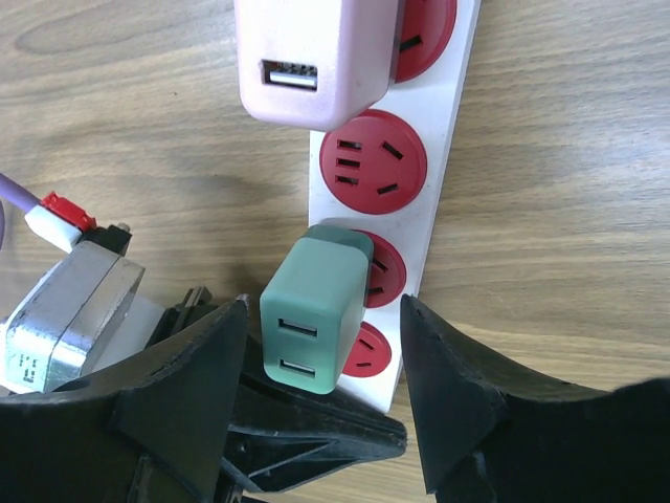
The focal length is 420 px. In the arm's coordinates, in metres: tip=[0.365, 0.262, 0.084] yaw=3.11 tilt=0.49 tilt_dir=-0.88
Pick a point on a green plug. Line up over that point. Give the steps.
Green plug: at (312, 301)
Going straight down, the gripper lands at: (322, 308)
Error right in the picture: about 0.004 m
Error up in the picture: about 0.017 m
Picture right, in the arm's axes = (cos(yaw), sin(yaw)) = (cos(3.11), sin(3.11)) = (-1.000, 0.032)
Picture up, in the arm's axes = (-sin(yaw), cos(yaw)) = (-0.032, -1.000)
Move = error right * picture right + error up * picture up = 0.004 * (-1.000, 0.032) + 0.017 * (-0.032, -1.000) = (-0.005, -0.017) m
Target = tip + move = (0.365, 0.262) + (-0.005, -0.017) = (0.360, 0.245) m
Length of the move = sqrt((-0.005)^2 + (-0.017)^2) = 0.018 m
Already lined up (within 0.02 m)? 0.018 < 0.02, so yes
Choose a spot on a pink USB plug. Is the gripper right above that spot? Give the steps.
Pink USB plug: at (315, 58)
Going straight down, the gripper lands at: (322, 308)
Error right in the picture: about 0.011 m
Error up in the picture: about 0.083 m
Picture right, in the arm's axes = (cos(yaw), sin(yaw)) = (cos(3.11), sin(3.11)) = (-1.000, 0.032)
Picture up, in the arm's axes = (-sin(yaw), cos(yaw)) = (-0.032, -1.000)
Move = error right * picture right + error up * picture up = 0.011 * (-1.000, 0.032) + 0.083 * (-0.032, -1.000) = (-0.014, -0.083) m
Target = tip + move = (0.365, 0.262) + (-0.014, -0.083) = (0.351, 0.179) m
Length of the move = sqrt((-0.014)^2 + (-0.083)^2) = 0.084 m
Lined up (within 0.02 m)? 0.084 >= 0.02, so no
